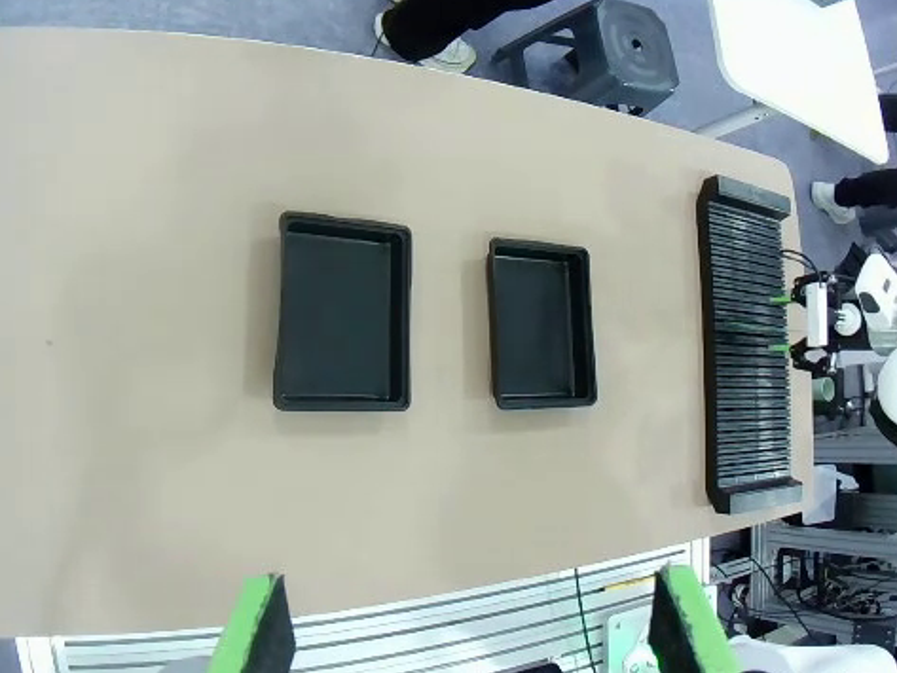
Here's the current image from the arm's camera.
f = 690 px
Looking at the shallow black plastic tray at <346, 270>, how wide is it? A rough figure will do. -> about 13 cm
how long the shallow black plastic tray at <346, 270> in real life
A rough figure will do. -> about 19 cm
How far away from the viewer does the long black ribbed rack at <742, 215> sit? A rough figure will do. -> about 96 cm
